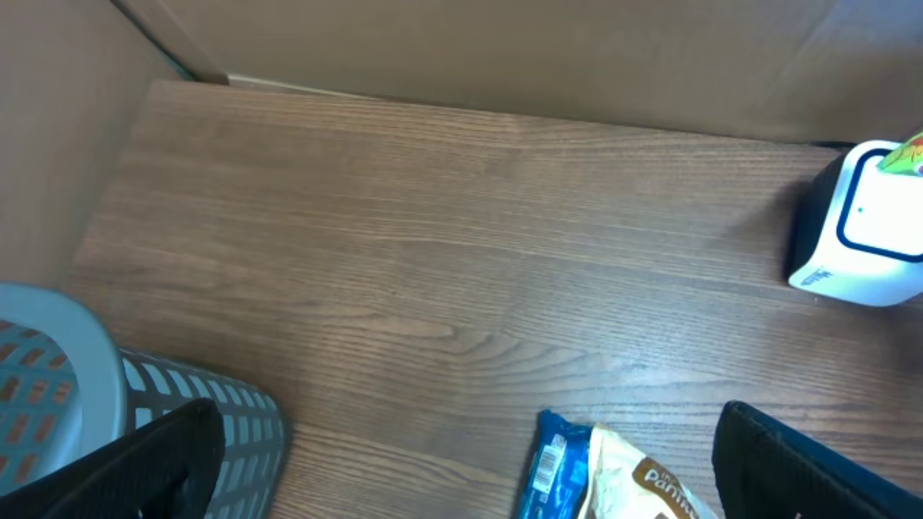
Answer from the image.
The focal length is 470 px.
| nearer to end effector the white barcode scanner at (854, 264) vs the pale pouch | the pale pouch |
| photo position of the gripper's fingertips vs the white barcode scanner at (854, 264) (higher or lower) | lower |
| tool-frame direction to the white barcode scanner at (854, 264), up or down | down |
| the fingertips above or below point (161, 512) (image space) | above |
